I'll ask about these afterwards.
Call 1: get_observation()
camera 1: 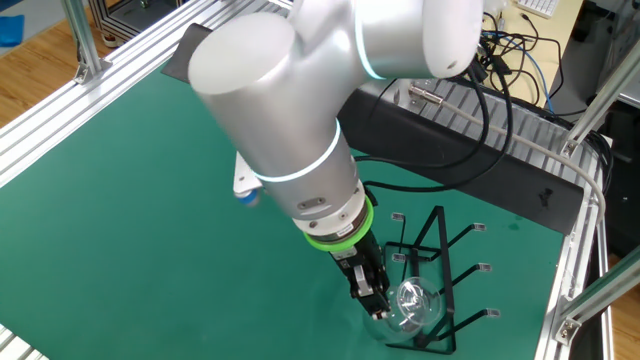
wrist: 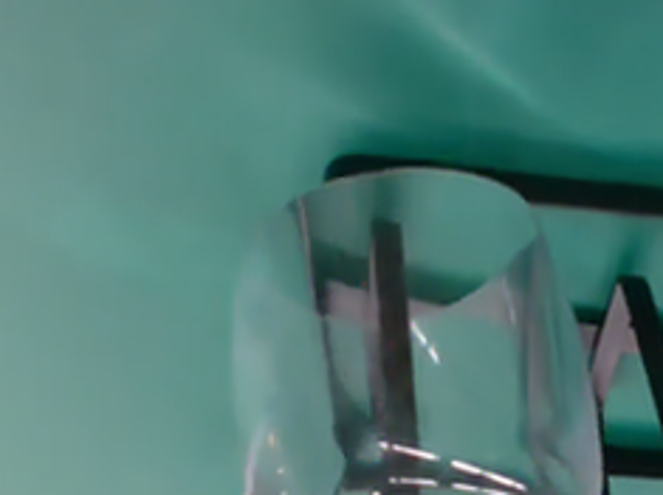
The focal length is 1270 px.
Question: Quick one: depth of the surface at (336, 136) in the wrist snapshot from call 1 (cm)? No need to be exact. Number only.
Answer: 37

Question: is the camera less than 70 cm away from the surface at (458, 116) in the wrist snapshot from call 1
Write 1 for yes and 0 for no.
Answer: 1

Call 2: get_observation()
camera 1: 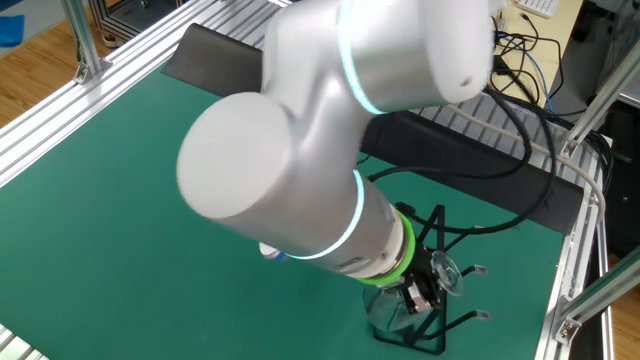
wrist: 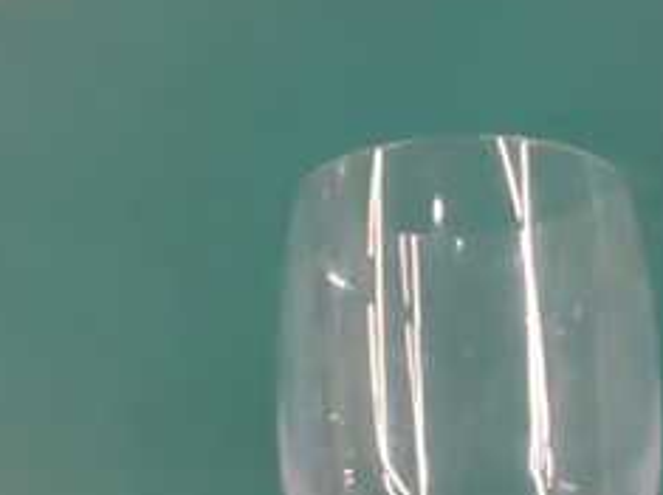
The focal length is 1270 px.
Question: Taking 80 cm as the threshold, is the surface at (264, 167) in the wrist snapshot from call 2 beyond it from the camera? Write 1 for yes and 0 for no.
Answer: 0

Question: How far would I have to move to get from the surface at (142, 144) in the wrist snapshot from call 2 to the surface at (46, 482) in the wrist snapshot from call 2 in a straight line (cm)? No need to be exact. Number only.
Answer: 12

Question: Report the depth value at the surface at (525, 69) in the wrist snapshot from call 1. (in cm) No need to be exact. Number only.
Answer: 35

